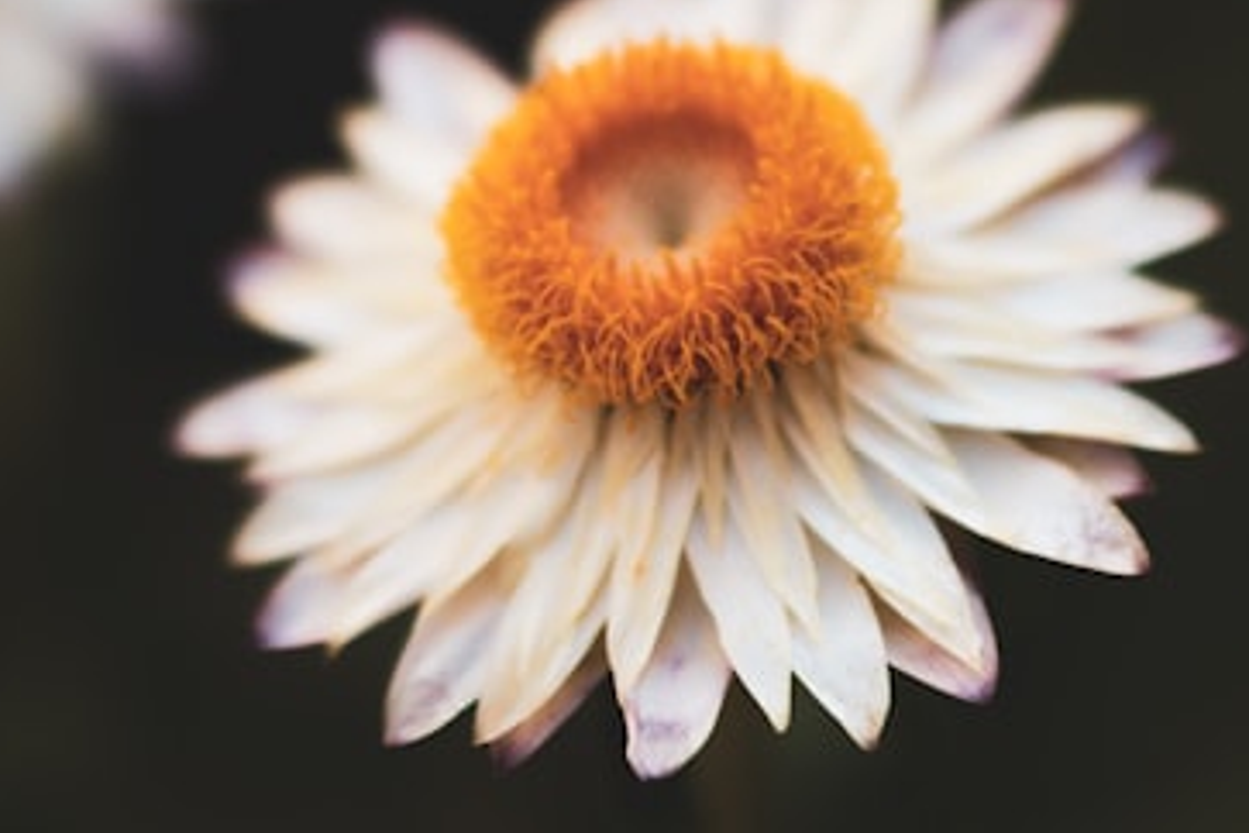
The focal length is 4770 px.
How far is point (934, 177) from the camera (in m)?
0.180
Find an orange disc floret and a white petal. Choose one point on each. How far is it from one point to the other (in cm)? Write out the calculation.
Orange disc floret: pixel (672, 222), depth ≈ 17.5 cm
White petal: pixel (1033, 404), depth ≈ 17.0 cm
Difference across the image ≈ 1.4 cm
Depth difference = 17.5 - 17.0 = 0.5 cm
Straight-line distance = √(difference across the image² + depth difference²) = √(1.4² + 0.5²) = 1.5 cm
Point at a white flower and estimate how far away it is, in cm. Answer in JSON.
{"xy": [707, 352], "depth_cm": 17.2}
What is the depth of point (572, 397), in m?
0.174
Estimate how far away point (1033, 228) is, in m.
0.177
